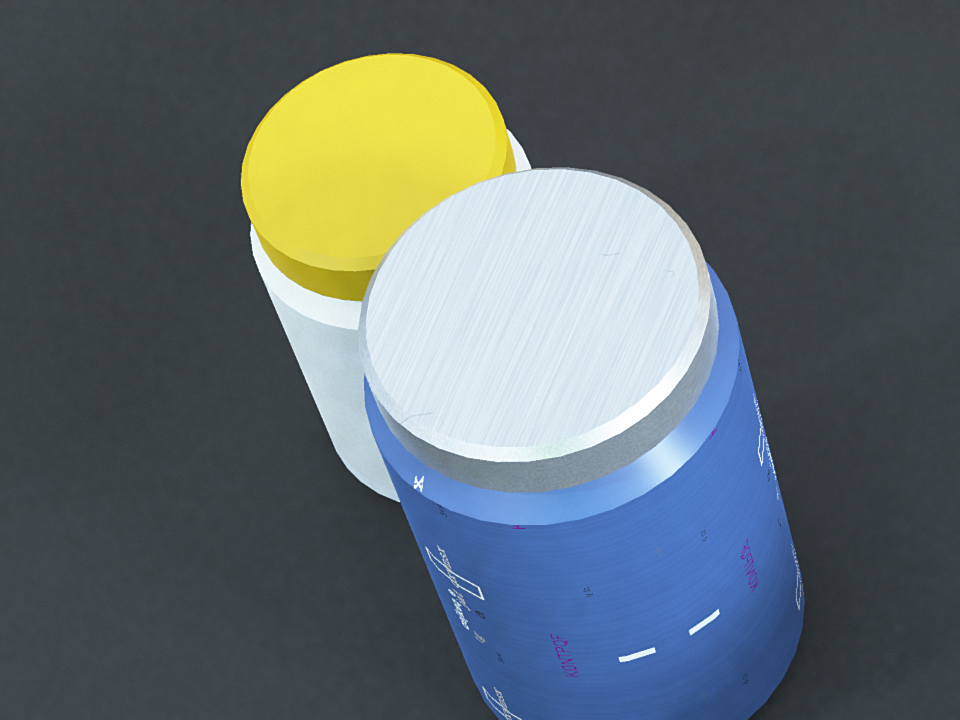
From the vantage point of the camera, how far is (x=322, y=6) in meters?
0.939

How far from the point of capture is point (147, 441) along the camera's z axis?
87.3 centimetres

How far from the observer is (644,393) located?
2.293 ft

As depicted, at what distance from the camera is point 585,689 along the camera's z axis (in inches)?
30.07

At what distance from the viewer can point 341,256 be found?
0.768m

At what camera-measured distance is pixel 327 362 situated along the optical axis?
0.800 metres

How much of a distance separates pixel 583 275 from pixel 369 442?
0.119 m

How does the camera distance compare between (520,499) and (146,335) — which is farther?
(146,335)

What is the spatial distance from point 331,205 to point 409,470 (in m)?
0.078

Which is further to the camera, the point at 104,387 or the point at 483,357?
the point at 104,387

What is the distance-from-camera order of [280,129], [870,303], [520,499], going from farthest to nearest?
1. [870,303]
2. [280,129]
3. [520,499]

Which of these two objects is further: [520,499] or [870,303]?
[870,303]

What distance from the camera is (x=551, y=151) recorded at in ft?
2.945

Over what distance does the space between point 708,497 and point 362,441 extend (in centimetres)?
12.2

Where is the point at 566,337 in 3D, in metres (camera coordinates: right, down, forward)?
(0.017, -0.004, 0.710)

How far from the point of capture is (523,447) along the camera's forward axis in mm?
698

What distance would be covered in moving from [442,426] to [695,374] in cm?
5.0

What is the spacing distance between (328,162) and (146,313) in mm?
126

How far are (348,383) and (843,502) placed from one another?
0.378 ft

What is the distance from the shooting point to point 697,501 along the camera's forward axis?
28.51 inches

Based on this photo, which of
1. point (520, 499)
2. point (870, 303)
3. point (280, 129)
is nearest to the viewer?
point (520, 499)

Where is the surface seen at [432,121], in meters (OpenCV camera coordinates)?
(-0.010, -0.051, 0.783)

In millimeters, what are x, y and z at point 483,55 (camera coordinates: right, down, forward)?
(1, -76, 919)
